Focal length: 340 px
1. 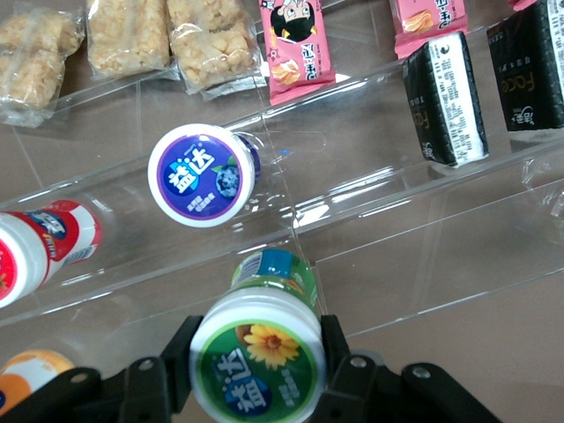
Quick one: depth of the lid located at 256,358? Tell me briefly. Estimated at 125 mm.
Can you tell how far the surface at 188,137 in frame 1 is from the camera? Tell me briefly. About 174 mm.
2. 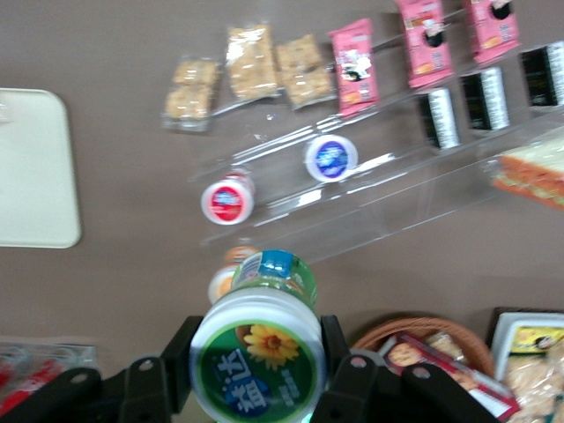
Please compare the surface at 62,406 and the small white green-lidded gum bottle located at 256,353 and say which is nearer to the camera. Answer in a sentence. That would be the surface at 62,406.
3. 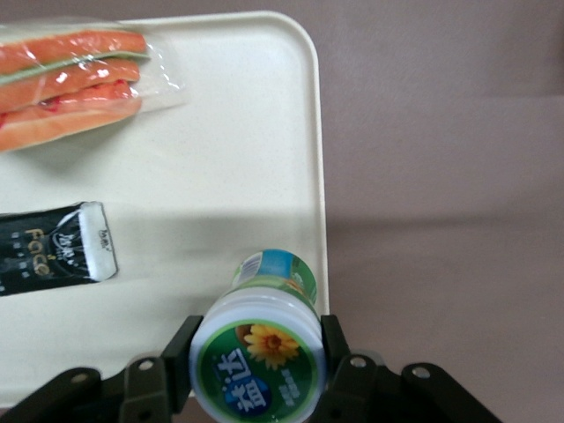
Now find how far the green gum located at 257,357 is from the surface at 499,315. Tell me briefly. About 222 mm.
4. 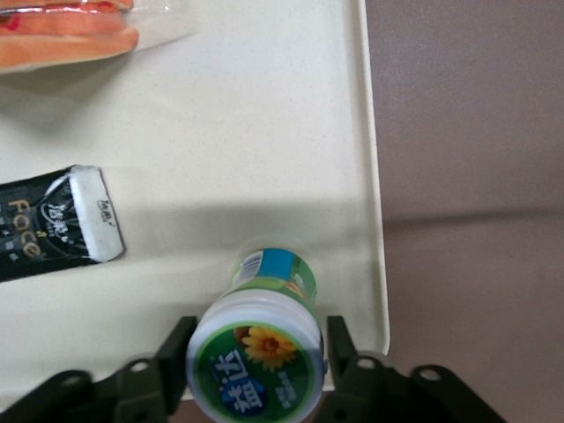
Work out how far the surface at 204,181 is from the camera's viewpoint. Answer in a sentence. The surface at 204,181 sits about 199 mm away.
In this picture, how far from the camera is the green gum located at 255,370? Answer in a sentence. The depth is 126 mm.
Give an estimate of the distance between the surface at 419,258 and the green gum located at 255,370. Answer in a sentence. That's roughly 122 mm.
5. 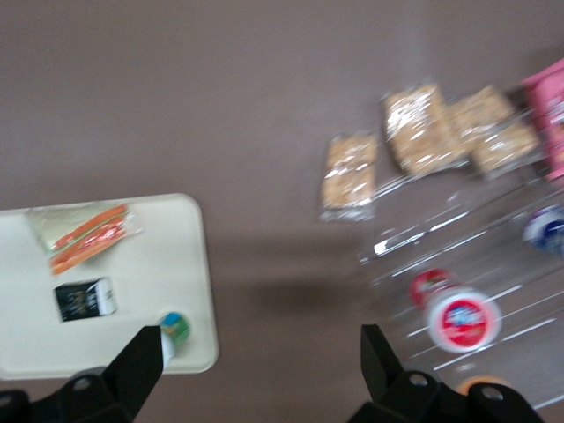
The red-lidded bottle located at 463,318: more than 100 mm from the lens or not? Yes.
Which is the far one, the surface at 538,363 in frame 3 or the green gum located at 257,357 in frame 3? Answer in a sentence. The surface at 538,363 in frame 3 is further away.
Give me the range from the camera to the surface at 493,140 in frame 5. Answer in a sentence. Its depth is about 391 mm.
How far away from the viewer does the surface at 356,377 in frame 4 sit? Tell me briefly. Maybe 97 mm.
